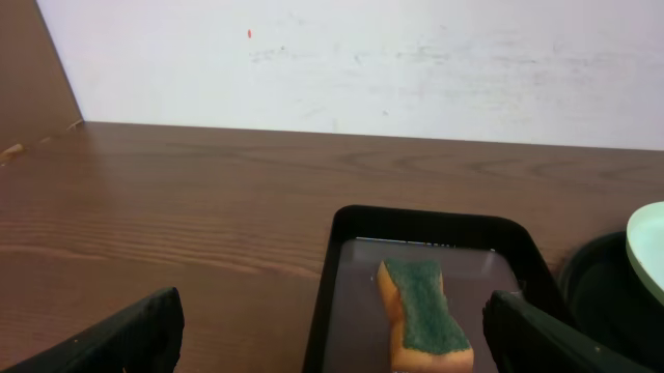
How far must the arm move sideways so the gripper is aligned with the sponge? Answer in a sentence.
The left-right offset of the sponge with respect to the end effector is 66 millimeters right.
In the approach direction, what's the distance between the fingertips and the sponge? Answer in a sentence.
The approach depth from the fingertips to the sponge is about 88 millimeters.
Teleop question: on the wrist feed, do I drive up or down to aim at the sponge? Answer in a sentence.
To face the sponge head-on, the arm should shift in its camera frame down.
